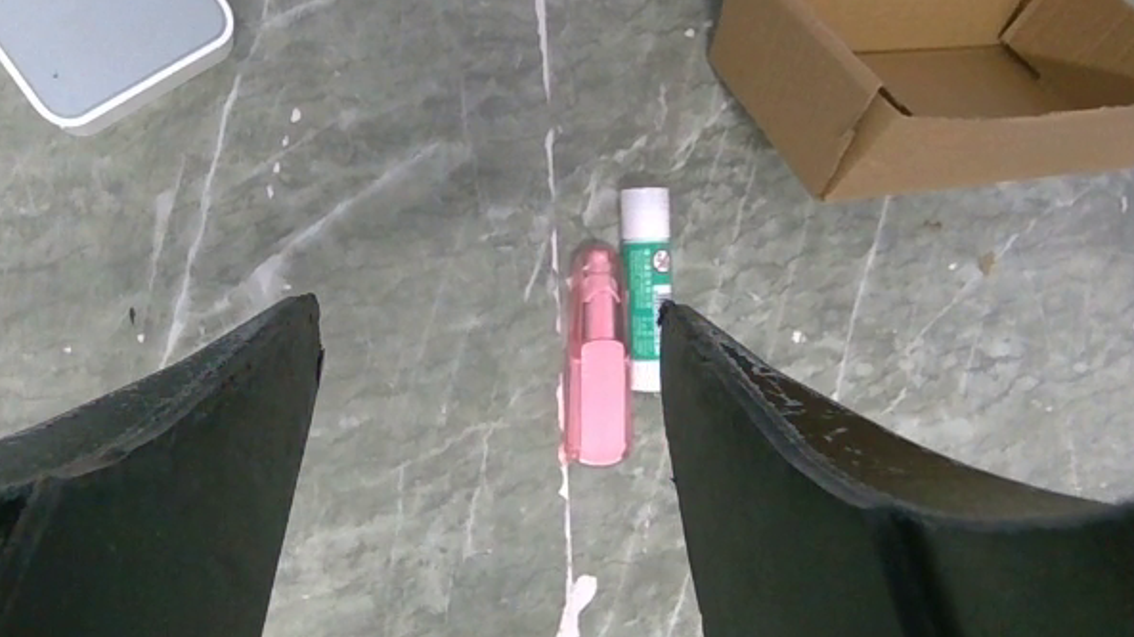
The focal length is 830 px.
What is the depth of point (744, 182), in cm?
36.9
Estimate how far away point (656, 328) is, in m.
0.329
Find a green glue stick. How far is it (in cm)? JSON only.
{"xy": [645, 203], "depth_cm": 33.3}
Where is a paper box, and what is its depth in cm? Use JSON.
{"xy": [932, 60], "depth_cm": 39.6}
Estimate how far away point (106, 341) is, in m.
0.282
